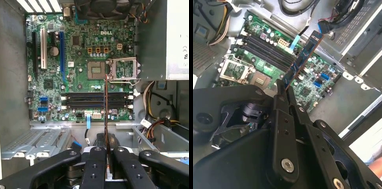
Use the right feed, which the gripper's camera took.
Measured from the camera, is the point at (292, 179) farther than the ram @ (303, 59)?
no

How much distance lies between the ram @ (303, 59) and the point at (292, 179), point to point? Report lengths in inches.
4.2 inches

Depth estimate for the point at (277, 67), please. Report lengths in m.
0.348 metres

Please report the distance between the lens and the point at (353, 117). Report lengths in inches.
11.4 inches

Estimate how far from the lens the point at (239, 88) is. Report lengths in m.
0.103 metres

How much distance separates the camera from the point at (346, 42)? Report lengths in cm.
21.9 centimetres

